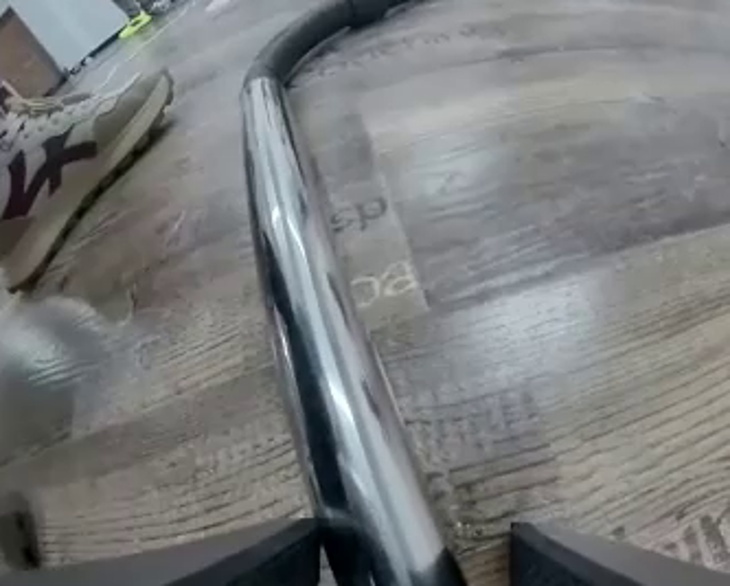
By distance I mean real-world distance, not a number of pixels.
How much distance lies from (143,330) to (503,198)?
0.767ft

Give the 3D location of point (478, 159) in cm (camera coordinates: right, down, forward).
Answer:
(6.5, -8.2, 19.0)

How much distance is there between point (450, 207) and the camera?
0.179 m

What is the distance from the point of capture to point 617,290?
13.2 cm

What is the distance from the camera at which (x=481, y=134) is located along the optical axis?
0.200 metres

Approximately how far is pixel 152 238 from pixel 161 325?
85mm

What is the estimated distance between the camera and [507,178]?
0.178m

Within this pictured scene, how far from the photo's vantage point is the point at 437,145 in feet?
0.669

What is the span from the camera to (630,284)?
0.131 meters

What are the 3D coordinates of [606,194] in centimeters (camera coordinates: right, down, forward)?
(13.0, -6.1, 15.7)

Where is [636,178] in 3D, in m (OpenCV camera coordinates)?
(0.153, -0.075, 0.157)

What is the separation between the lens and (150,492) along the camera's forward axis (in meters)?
0.151

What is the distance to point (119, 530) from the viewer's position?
145mm

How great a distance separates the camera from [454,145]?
0.200 meters
